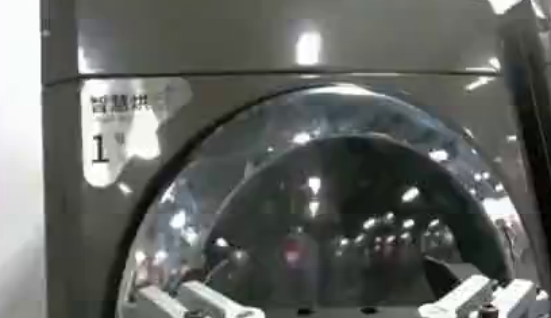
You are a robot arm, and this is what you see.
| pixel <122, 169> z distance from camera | 481 millimetres. |
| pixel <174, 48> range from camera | 520 millimetres. |
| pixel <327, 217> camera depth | 538 millimetres. |
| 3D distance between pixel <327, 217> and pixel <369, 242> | 60 millimetres. |
